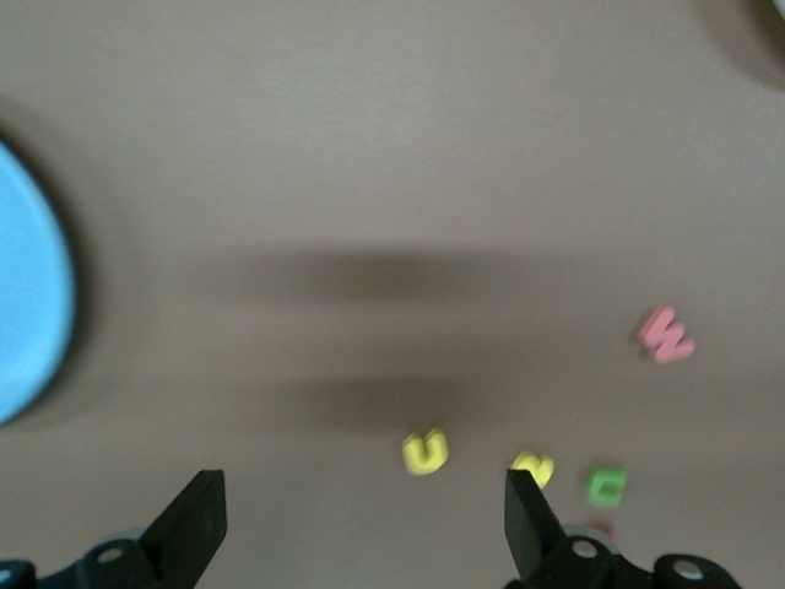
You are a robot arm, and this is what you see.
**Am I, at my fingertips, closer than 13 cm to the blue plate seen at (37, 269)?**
No.

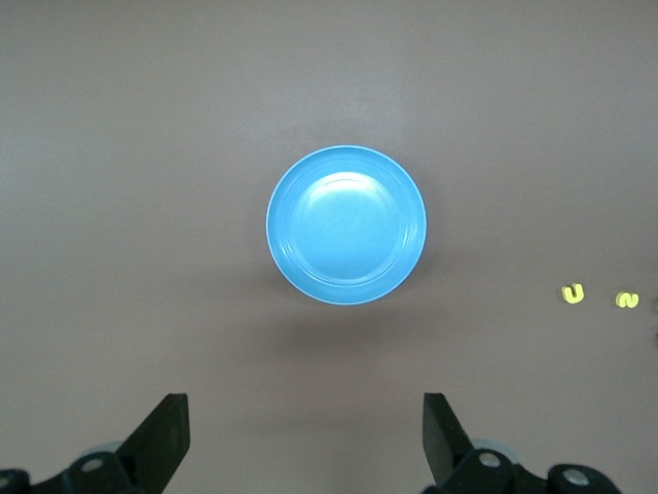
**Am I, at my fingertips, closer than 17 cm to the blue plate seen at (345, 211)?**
No.

